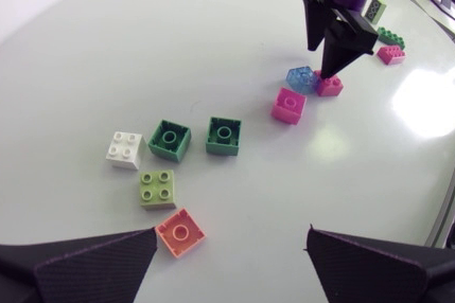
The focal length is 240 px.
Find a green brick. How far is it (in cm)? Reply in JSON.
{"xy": [225, 127], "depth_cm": 23.2}
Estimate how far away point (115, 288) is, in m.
0.072
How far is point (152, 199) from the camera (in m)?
0.202
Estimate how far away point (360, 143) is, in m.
0.262
